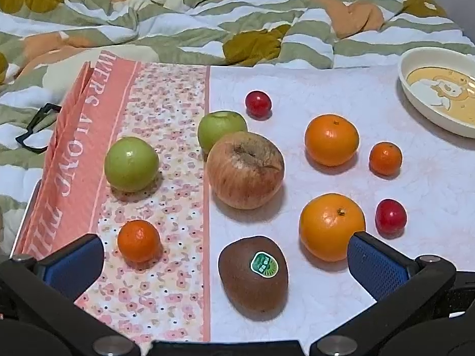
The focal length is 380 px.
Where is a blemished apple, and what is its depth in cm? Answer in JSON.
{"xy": [131, 161], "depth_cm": 35.6}
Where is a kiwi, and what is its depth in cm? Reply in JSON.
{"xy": [253, 270], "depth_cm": 27.1}
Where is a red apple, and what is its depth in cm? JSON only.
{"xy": [391, 217], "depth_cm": 32.1}
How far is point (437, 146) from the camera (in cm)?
41.3
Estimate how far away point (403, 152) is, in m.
0.41
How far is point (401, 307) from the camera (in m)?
0.07
